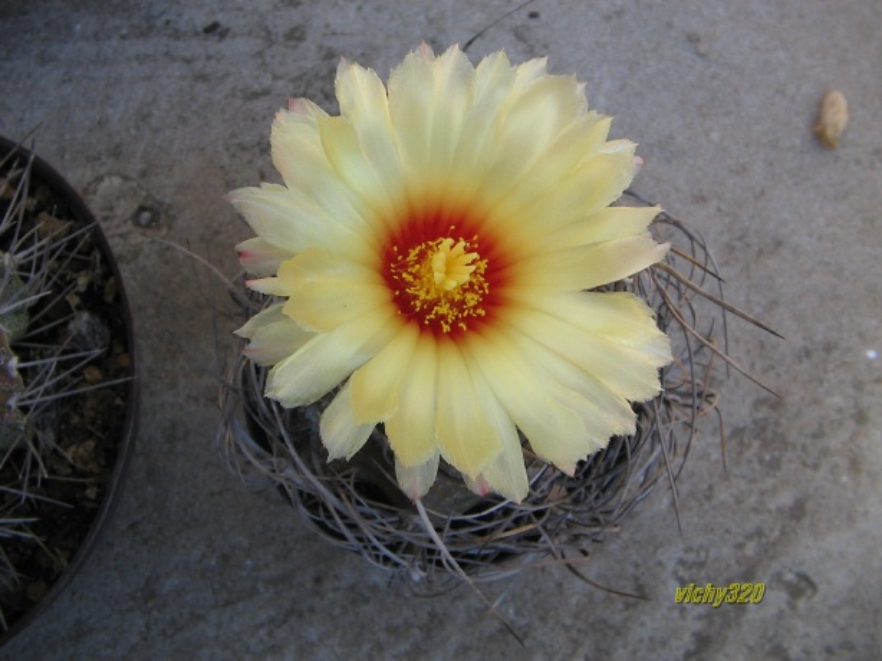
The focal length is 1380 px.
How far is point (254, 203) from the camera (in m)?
0.202
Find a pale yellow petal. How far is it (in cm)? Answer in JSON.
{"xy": [598, 354], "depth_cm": 21.2}
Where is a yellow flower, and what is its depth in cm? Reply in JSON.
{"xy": [454, 270], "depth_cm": 21.8}
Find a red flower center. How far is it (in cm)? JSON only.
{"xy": [441, 272], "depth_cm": 21.6}
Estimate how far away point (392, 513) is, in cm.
25.9
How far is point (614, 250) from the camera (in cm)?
21.3
